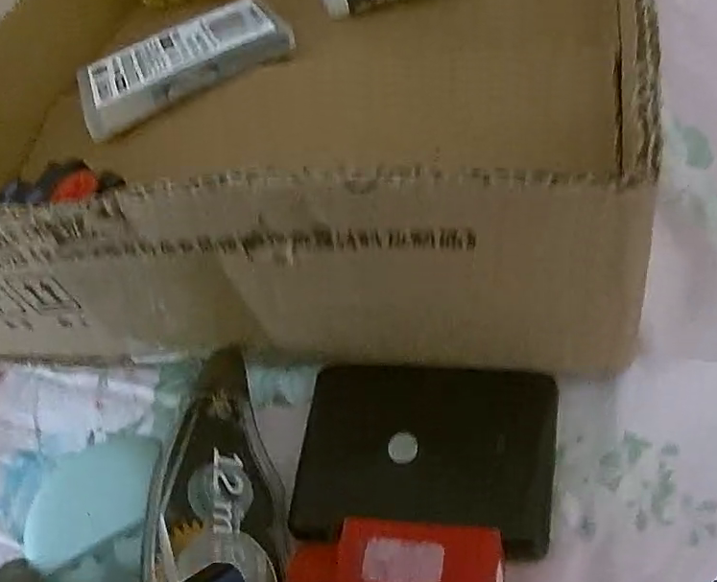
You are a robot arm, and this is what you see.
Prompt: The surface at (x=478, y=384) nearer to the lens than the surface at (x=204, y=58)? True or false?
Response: True

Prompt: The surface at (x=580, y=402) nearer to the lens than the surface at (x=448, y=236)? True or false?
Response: False

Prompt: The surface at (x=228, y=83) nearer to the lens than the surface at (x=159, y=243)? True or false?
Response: False

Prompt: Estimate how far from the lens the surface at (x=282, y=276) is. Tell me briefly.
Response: The distance from the camera to the surface at (x=282, y=276) is 0.170 meters.

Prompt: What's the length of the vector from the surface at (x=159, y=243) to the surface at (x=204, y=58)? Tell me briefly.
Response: Taking depth into account, the surface at (x=159, y=243) and the surface at (x=204, y=58) are 0.133 meters apart.

